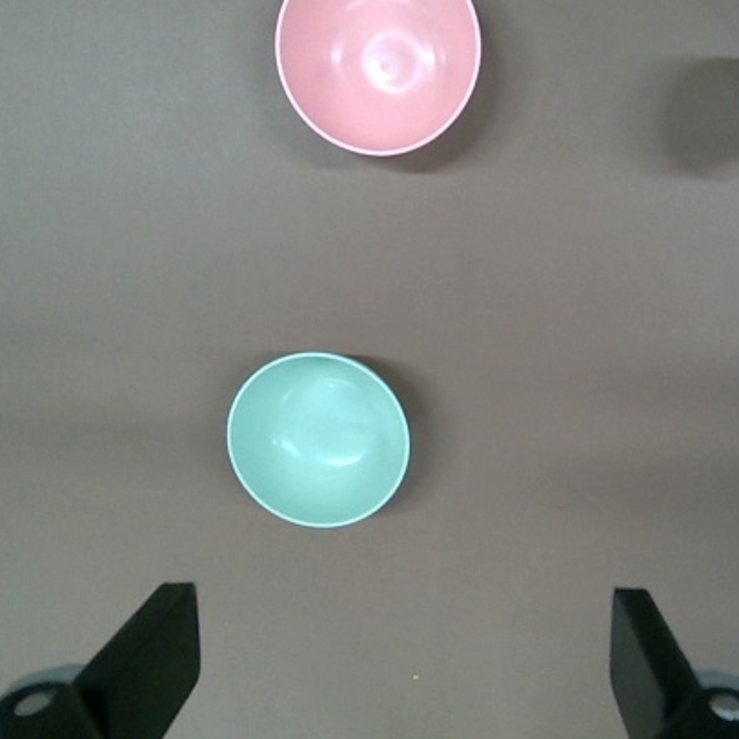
Looking at the pale green bowl, how wide is it? Answer: 0.134 m
If I'm looking through this camera, how far away is the pale green bowl? Answer: 0.561 m
